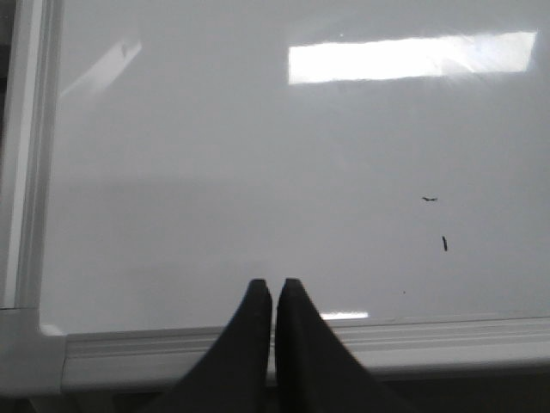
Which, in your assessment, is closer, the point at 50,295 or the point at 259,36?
the point at 50,295

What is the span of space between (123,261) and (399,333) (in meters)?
0.130

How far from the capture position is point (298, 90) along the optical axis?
0.232 meters

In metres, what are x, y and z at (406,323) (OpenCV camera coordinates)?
(0.057, 0.058, 0.186)

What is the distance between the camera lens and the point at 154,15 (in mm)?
243

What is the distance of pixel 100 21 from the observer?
242 mm

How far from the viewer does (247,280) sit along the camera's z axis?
19.7 cm

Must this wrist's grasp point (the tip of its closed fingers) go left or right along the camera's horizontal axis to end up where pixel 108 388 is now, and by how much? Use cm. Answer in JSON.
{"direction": "left", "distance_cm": 6.6}

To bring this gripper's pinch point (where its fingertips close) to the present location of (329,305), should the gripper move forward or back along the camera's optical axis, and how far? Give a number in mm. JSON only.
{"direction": "forward", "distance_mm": 77}

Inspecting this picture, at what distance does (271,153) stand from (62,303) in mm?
121

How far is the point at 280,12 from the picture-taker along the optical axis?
0.804ft

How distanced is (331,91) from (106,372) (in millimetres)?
173

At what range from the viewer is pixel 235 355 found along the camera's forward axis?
2.99 inches

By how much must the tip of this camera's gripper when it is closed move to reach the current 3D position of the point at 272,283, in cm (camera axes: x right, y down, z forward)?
(-0.1, 1.0, 7.9)

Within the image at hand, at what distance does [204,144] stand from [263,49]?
0.065 metres

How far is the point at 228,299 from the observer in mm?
197

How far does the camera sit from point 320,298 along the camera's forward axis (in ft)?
0.634

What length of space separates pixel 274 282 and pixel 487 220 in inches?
4.17

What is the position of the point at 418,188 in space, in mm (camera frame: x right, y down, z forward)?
(72, -1, 214)

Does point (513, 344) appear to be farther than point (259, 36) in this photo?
No

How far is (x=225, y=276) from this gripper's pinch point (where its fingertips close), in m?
0.088

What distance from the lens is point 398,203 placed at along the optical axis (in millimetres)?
210

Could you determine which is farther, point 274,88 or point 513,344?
point 274,88

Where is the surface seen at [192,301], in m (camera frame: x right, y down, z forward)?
(-0.038, 0.052, 0.197)

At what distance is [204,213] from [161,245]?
0.025 meters
